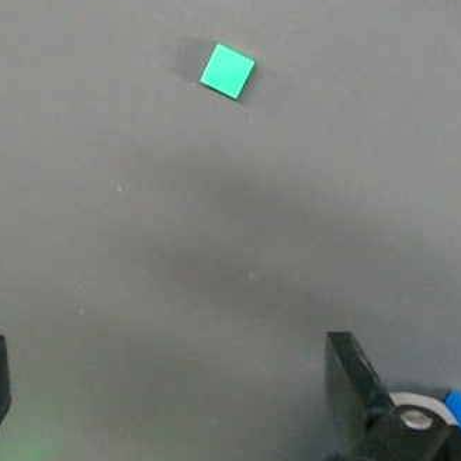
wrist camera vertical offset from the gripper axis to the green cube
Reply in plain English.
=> Just 114 mm up.
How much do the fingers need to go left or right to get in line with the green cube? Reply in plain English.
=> I'd say 32 mm right.
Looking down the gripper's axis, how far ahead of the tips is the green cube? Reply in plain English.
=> 326 mm more.
